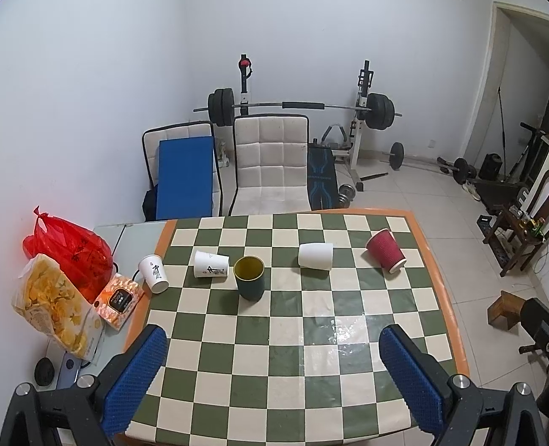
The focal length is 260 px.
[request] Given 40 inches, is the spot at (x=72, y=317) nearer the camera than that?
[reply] Yes
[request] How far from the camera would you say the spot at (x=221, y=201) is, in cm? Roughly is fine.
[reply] Around 140 centimetres
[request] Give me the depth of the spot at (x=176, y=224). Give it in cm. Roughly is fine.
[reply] Around 82 centimetres
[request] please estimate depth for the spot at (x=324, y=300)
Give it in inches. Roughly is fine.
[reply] Around 24 inches
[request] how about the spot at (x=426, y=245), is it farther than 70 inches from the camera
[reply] No
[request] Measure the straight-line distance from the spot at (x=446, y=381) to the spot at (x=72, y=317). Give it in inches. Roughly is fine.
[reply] Around 25 inches
